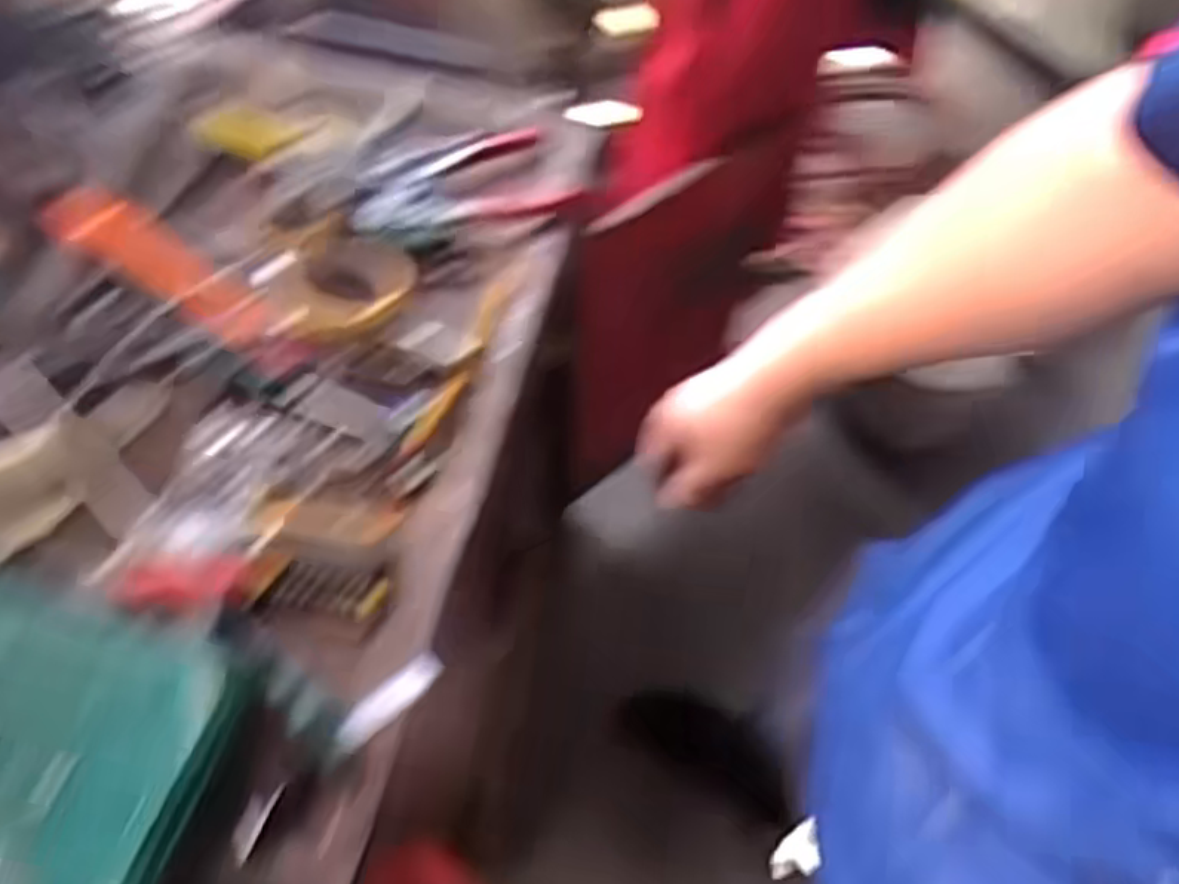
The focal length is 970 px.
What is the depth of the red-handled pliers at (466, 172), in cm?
80.8
